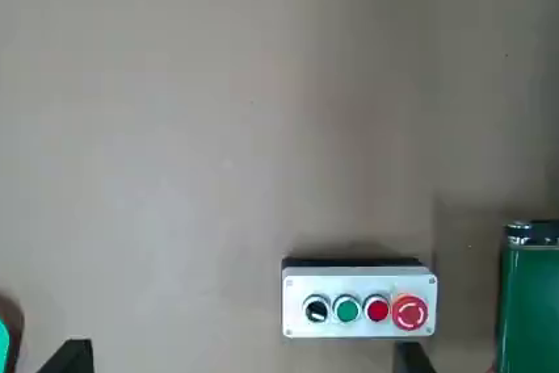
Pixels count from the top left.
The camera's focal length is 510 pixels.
The red button @ (410, 311) is roughly 3.8 centimeters across.
